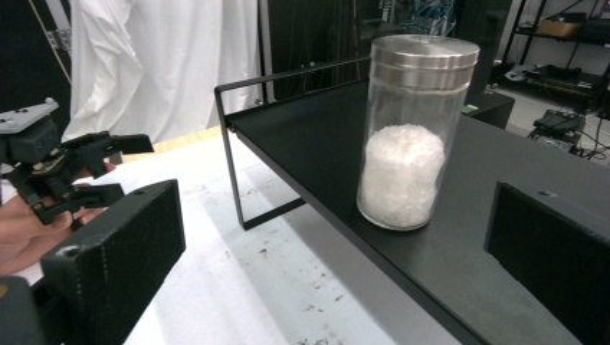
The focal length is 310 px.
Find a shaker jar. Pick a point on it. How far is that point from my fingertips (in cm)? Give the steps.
Where the fingertips would meet: at (329, 195), depth ≈ 11.2 cm
Shaker jar: at (422, 65), depth ≈ 13.2 cm
Ahead = object depth − fingertip depth = 13.2 − 11.2 = 2.0 cm
Right of the fingertips ≈ 4.1 cm
Down from the fingertips ≈ -5.4 cm
Straight-line distance = √(ahead² + right² + down²) = √(2.0² + 4.1² + (-5.4)²) = 7.1 cm
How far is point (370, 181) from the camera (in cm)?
17.8
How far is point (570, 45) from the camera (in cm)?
248.9
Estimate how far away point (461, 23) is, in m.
2.067
